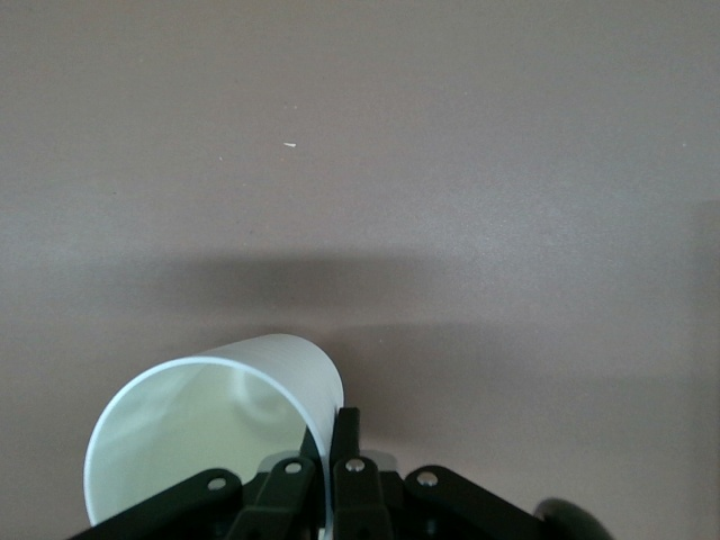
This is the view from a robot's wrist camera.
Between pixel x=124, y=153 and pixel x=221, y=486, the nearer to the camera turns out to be pixel x=221, y=486.
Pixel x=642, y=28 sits 8.5 inches from the camera.
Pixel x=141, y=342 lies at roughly 9.6 inches from the camera.
